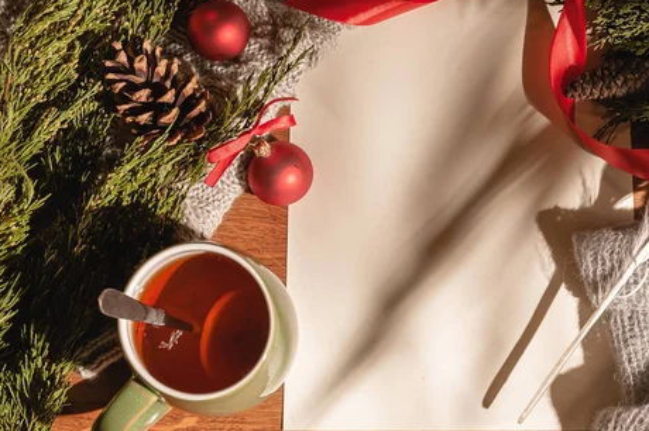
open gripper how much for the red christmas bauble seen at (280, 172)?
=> roughly 4 centimeters
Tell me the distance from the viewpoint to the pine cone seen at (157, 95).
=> I'd say 69 centimeters.
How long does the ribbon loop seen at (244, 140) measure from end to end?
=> Somewhere around 7 centimeters.
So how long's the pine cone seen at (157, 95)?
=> 7 centimeters.
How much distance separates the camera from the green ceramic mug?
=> The green ceramic mug sits about 64 centimeters away.
